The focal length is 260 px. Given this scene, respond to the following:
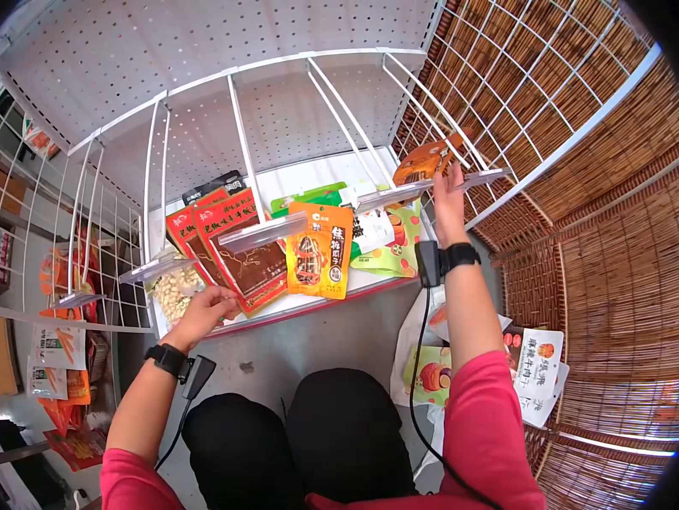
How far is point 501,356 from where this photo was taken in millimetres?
254

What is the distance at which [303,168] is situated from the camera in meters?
0.626

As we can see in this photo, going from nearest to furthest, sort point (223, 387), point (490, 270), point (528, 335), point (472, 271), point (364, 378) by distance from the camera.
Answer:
point (472, 271) → point (364, 378) → point (528, 335) → point (223, 387) → point (490, 270)

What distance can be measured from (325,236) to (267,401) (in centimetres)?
48.6

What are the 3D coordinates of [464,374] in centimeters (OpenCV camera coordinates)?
(15.4, 14.3, 26.7)

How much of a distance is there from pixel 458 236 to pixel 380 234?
20.4 centimetres

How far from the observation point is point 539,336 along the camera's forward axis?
1.622 feet

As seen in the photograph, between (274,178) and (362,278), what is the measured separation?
32.1 centimetres

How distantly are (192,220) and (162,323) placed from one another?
24.8 centimetres

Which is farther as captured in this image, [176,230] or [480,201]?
[480,201]

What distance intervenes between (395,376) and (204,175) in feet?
2.368

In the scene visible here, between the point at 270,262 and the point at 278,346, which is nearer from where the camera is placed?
the point at 270,262

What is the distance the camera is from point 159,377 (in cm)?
24.8

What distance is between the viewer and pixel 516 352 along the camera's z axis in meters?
0.501

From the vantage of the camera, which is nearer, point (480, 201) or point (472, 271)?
point (472, 271)

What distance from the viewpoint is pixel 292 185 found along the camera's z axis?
0.608 metres

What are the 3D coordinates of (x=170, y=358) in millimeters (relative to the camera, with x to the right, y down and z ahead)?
(-225, 139, 275)

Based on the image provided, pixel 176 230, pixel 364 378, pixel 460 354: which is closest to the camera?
pixel 460 354

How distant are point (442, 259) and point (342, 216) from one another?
250 millimetres

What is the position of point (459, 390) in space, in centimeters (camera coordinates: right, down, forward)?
(14.4, 15.8, 25.4)

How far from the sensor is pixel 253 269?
507 mm

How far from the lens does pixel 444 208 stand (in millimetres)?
375

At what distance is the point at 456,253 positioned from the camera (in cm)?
36.0
